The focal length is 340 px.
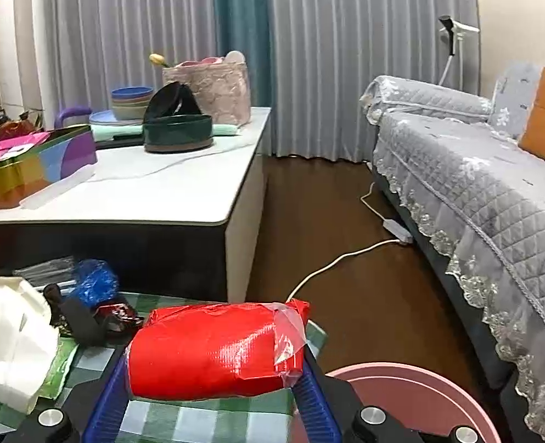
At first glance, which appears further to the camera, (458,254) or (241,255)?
(458,254)

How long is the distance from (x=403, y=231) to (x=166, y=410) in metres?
1.135

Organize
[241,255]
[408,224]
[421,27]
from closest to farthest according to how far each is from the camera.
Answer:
1. [241,255]
2. [408,224]
3. [421,27]

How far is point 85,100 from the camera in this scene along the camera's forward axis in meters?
1.995

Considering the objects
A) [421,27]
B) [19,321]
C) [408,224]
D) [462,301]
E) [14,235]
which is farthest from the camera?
[421,27]

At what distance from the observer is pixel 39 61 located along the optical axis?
1.545 metres

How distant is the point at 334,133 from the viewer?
83.90 inches

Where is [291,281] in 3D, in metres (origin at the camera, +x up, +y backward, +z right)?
(-0.169, -0.948, 0.056)

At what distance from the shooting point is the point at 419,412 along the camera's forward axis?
1.046 ft

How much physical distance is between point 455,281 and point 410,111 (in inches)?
40.04

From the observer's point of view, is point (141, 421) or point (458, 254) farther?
point (458, 254)

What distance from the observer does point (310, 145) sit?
7.152 feet

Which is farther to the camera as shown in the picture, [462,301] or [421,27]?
[421,27]

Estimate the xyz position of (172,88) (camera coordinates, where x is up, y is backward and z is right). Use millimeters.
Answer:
(318, -722, -218)

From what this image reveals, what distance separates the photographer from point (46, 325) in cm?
18.1

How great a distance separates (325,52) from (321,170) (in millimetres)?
762

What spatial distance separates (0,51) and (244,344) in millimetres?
2344

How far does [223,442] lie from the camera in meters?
0.212

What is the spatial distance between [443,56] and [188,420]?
2.365 metres

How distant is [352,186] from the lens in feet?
5.727

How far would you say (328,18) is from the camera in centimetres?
181.3

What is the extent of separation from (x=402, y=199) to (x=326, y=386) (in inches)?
47.36

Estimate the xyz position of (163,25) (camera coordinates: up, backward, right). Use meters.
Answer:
(1.288, -1.825, -0.623)
